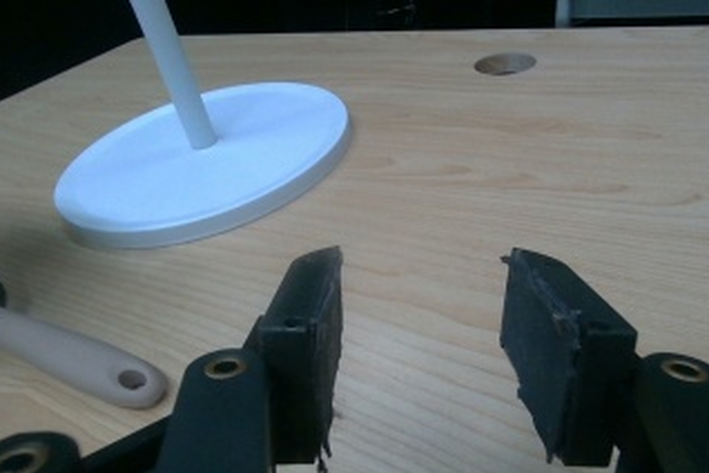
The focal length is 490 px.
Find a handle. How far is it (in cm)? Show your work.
Location: (92, 364)
Edges: (51, 372), (69, 331)
Size in the image = √((69 − 51)² + (372 − 331)²) = 45 px
Actual size ≈ 1.8 cm
Distance = focal length × actual size ÷ size in the image = 490 × 1.8 ÷ 45 = 19.6 cm
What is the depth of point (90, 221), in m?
0.290
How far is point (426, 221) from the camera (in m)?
0.258
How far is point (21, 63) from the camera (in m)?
0.688
